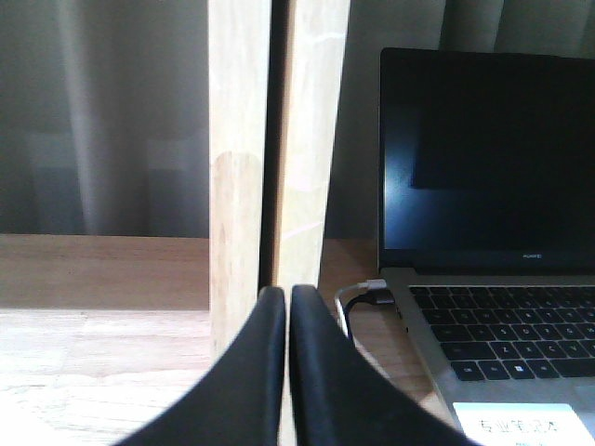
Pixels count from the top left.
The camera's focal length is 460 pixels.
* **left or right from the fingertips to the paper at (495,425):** Right
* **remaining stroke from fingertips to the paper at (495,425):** 11.2 centimeters
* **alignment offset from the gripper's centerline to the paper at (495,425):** Right by 13.2 centimeters; down by 16.2 centimeters
